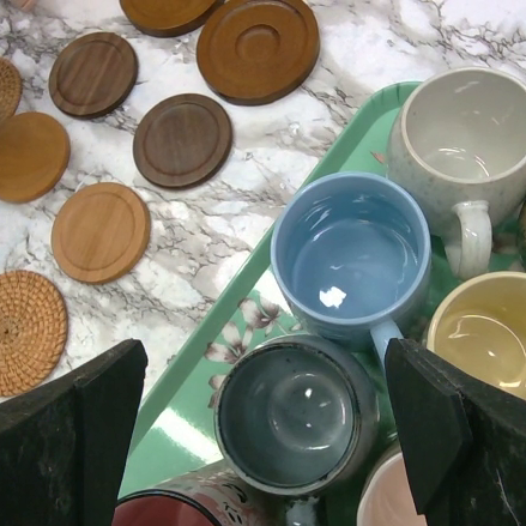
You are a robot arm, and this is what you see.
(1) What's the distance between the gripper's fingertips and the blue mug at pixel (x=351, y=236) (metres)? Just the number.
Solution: 0.21
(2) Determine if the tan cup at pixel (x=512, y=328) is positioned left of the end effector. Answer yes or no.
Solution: No
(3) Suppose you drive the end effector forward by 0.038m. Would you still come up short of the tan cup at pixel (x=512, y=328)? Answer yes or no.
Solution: Yes
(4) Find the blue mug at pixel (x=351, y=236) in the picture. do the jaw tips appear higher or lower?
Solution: Lower
